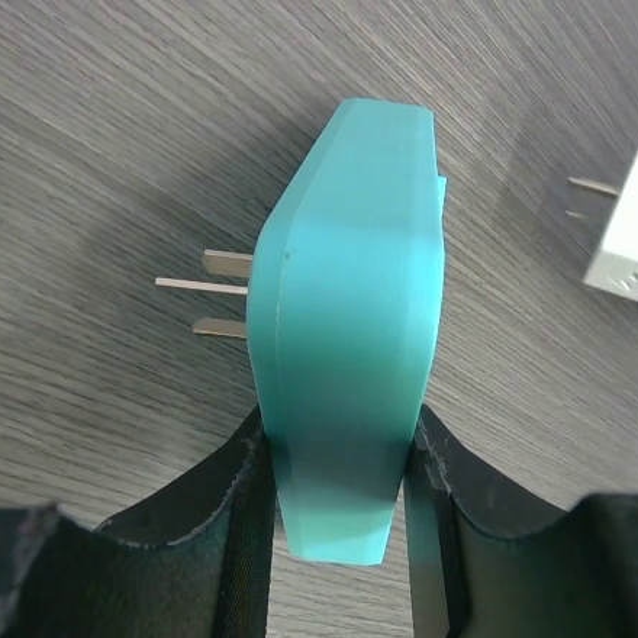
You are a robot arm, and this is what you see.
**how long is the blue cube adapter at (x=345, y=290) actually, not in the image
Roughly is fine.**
Best guess, 14cm.

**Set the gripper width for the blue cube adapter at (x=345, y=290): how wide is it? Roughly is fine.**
roughly 3cm

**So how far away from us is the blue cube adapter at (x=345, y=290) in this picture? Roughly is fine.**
Somewhere near 9cm.

